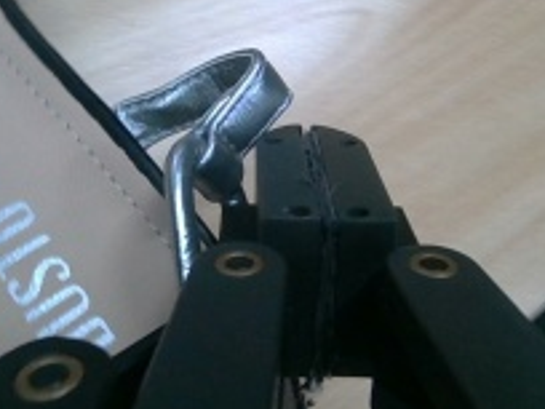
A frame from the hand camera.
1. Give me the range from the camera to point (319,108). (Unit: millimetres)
163 millimetres
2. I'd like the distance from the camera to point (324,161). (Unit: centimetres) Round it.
10 centimetres
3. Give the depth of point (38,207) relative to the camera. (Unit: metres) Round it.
0.13 metres
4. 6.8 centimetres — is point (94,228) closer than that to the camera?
No
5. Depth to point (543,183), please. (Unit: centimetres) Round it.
18 centimetres
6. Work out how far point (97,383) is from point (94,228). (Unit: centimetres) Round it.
6 centimetres
